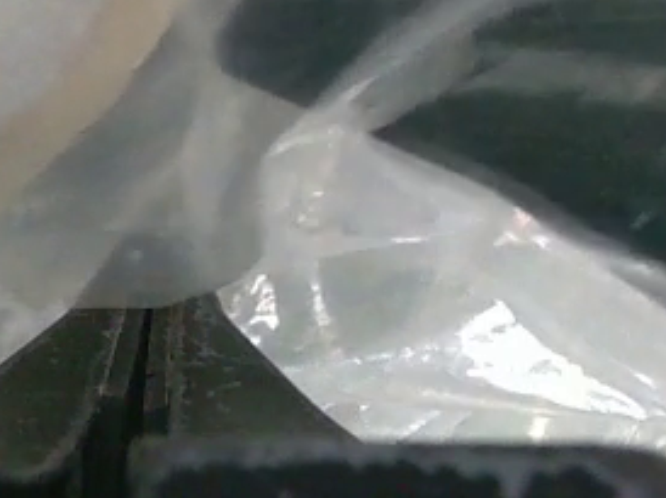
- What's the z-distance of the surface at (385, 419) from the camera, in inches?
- 9.1 inches
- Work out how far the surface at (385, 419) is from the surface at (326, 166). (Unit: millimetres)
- 76 millimetres
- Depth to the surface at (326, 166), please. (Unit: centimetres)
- 17.8 centimetres
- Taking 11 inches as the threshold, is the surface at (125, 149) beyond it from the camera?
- Nope
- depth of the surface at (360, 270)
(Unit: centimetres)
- 19.9 centimetres
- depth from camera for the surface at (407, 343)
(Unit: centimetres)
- 21.9 centimetres
